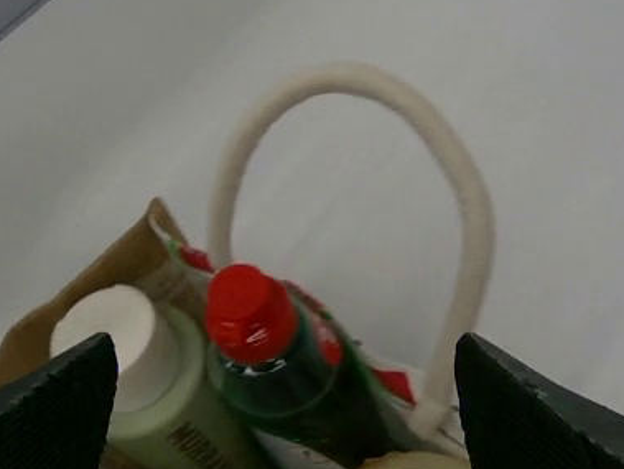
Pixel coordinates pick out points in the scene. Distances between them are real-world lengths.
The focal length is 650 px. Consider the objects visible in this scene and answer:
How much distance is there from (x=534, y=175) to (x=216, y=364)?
314 millimetres

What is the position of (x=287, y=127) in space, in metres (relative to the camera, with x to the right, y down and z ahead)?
(-0.021, -0.088, 0.538)

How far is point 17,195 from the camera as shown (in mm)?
555

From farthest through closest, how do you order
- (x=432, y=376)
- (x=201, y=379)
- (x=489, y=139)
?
(x=489, y=139)
(x=201, y=379)
(x=432, y=376)

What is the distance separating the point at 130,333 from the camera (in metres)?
0.268

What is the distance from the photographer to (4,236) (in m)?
0.531

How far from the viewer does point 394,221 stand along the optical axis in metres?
0.463

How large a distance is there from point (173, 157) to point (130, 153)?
42mm

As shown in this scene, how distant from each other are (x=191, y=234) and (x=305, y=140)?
0.120 m

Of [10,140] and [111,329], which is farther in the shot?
[10,140]

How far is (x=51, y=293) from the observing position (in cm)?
48.6

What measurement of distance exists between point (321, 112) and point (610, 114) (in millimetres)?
220

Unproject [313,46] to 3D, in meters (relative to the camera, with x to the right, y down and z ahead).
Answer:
(0.001, -0.169, 0.589)

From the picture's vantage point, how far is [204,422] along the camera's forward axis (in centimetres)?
30.0

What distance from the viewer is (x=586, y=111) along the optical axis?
19.17 inches

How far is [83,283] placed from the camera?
29.0cm

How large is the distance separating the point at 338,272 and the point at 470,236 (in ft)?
0.818

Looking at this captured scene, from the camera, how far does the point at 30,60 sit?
66.8cm

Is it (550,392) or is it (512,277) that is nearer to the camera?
(550,392)

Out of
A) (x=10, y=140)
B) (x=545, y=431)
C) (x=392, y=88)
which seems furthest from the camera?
(x=10, y=140)

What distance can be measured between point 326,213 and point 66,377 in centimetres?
37.0

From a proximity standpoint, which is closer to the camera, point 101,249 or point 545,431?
point 545,431

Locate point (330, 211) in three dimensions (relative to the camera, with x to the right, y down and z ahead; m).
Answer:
(0.013, -0.017, 0.479)
